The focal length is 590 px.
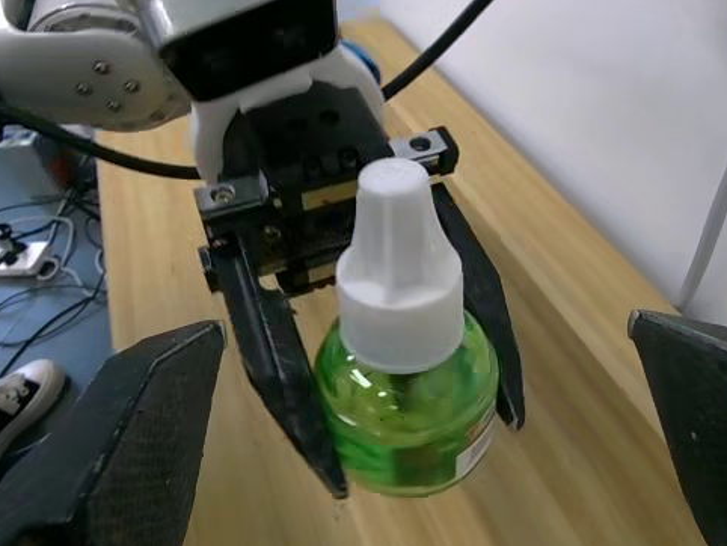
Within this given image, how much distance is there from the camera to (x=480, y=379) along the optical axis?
12.2 centimetres

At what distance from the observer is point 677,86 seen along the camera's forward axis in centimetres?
28.4

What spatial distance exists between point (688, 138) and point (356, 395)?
254 mm

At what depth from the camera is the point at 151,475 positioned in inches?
2.82

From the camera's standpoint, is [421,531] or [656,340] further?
[421,531]

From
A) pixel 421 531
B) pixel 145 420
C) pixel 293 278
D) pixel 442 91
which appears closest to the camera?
pixel 145 420

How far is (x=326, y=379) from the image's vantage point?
126 millimetres

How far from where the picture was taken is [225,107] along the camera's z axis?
163mm

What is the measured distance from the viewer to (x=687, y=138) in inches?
11.44

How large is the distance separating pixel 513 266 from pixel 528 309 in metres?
0.032

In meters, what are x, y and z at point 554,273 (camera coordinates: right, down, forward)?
(0.106, 0.001, 0.327)

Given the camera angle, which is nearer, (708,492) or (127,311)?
(708,492)

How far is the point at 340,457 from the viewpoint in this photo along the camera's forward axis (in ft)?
0.420

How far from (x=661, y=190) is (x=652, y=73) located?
0.065m

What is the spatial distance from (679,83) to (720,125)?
0.030 meters

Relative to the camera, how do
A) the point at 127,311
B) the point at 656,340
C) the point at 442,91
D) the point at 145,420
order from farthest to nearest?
the point at 442,91, the point at 127,311, the point at 656,340, the point at 145,420

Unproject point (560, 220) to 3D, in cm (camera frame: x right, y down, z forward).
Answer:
(11.9, -3.1, 35.4)

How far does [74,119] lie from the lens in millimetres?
229

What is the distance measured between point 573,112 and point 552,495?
24.4cm

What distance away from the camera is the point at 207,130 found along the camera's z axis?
0.168 m

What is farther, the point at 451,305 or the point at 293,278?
the point at 293,278

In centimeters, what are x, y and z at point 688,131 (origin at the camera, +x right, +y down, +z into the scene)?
(16.2, -7.0, 28.8)
